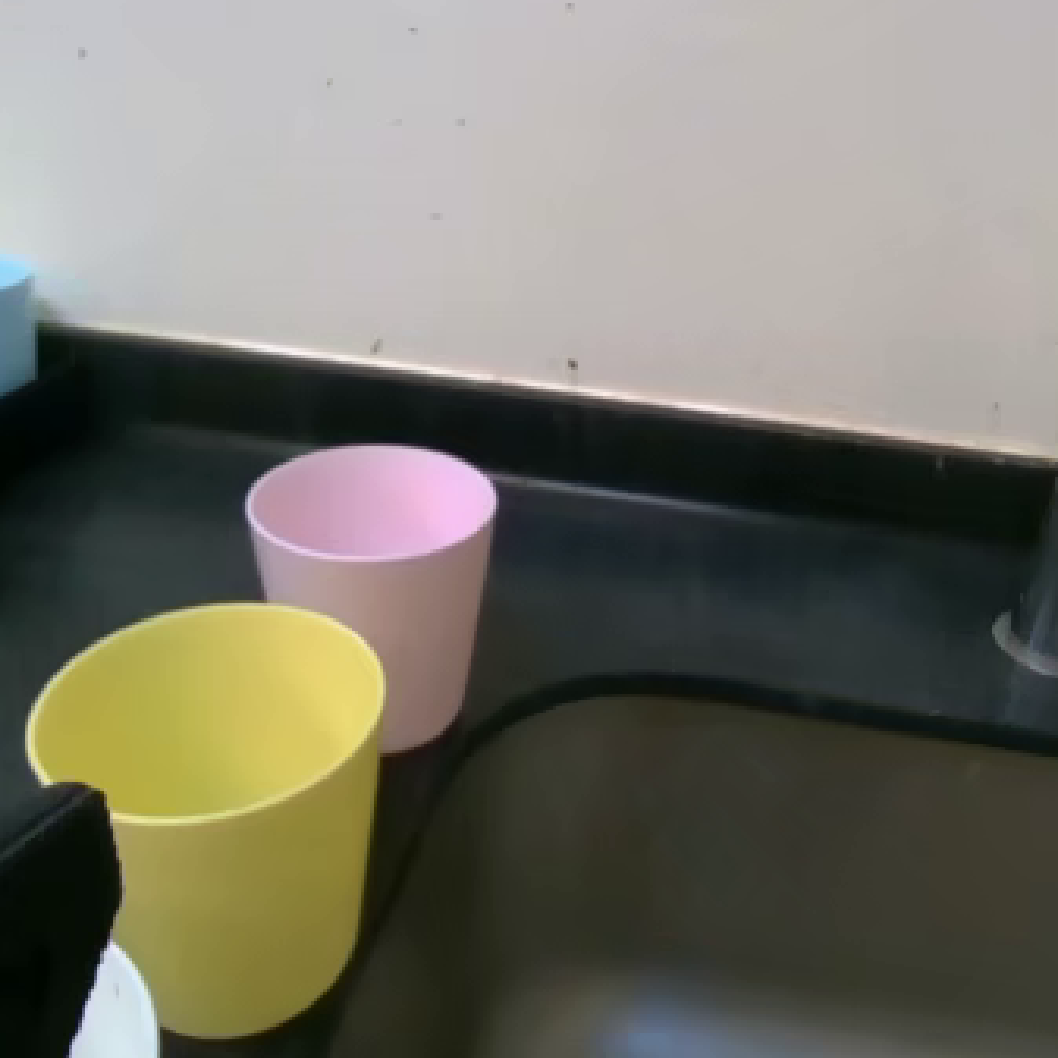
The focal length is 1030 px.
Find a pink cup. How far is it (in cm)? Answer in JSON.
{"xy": [372, 513], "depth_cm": 35.2}
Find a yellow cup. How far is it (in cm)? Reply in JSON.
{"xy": [211, 714], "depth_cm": 26.6}
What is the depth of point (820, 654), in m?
0.398
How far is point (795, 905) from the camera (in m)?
0.304
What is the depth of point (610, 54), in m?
0.428
